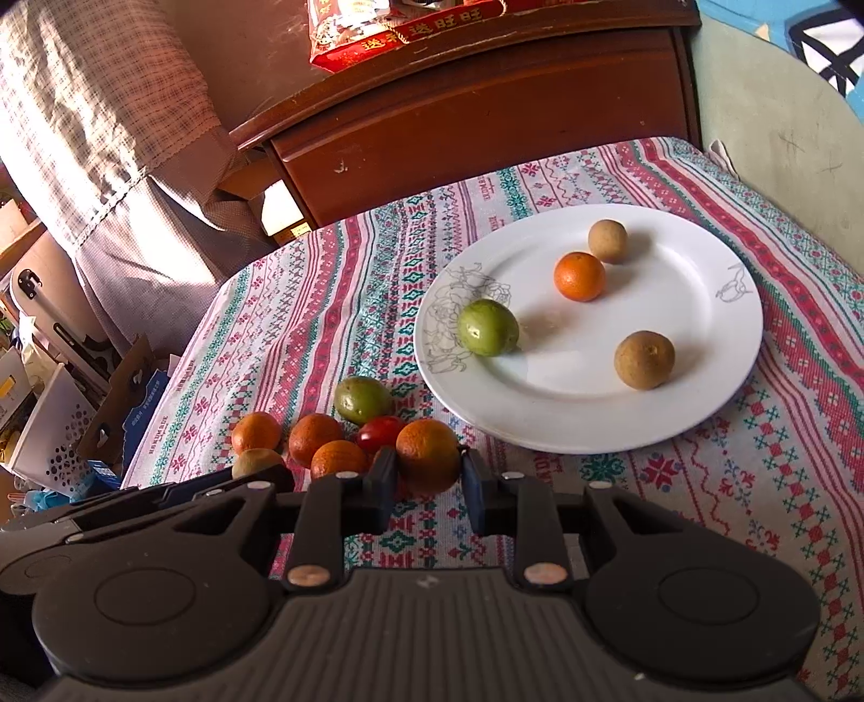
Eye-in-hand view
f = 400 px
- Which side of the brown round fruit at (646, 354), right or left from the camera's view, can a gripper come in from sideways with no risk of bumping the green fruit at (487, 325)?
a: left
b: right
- b
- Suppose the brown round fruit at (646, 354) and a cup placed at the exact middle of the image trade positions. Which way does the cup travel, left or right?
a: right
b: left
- a
